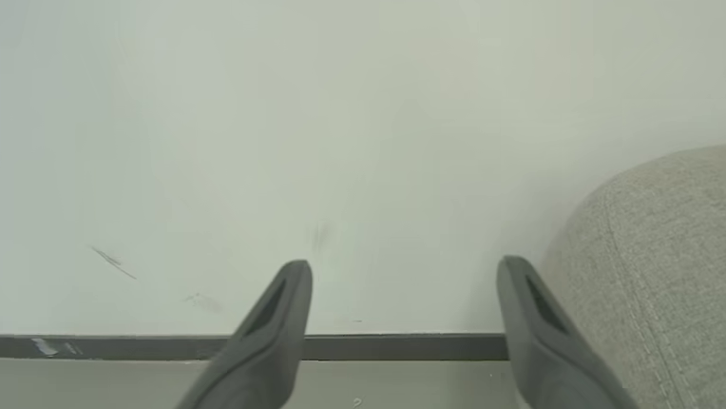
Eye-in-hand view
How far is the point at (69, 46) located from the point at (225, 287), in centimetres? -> 23.0 centimetres
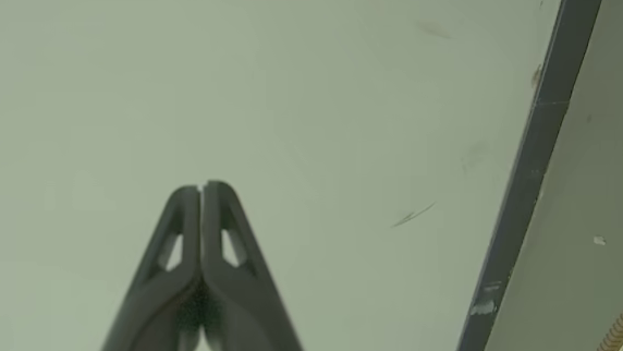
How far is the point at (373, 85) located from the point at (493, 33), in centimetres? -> 13.4 centimetres
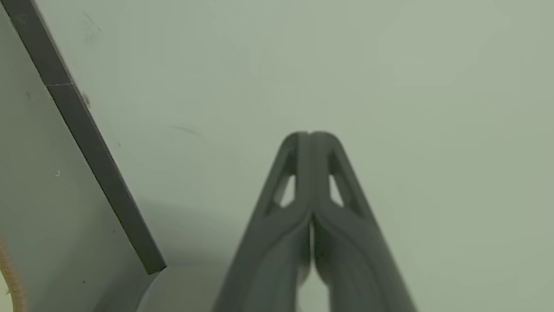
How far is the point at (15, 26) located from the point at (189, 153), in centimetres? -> 29.9 centimetres
